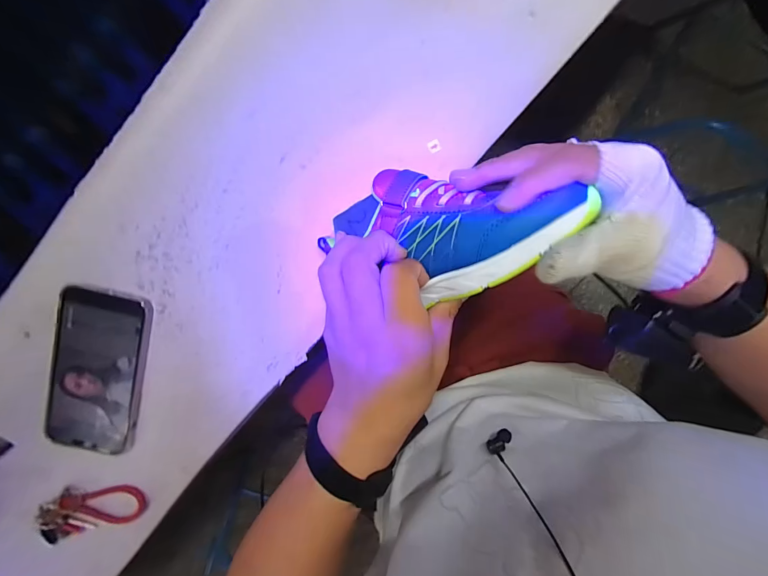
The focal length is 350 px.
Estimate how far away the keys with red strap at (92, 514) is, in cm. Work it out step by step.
Edges: (36, 523), (143, 491)
Actual size across the view ≈ 11.5 cm
Size in pixels = √((143 − 36)² + (523 − 491)²) = 112 px
Distance from the camera = focal length × actual size ÷ size in pixels = 350 × 11.5 ÷ 112 = 35.9 cm
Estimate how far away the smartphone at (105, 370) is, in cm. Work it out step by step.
Edges: (108, 291), (85, 450)
Actual size across the view ≈ 15.6 cm
Size in pixels = √((108 − 85)² + (450 − 291)²) = 161 px
Distance from the camera = focal length × actual size ÷ size in pixels = 350 × 15.6 ÷ 161 = 33.9 cm
